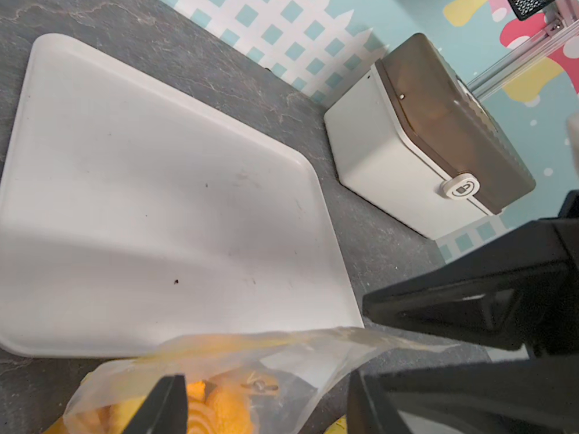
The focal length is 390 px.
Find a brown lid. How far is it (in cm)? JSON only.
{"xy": [449, 127], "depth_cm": 56.4}
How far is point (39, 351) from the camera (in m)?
0.224
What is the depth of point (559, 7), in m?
0.745
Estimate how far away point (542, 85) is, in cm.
80.6
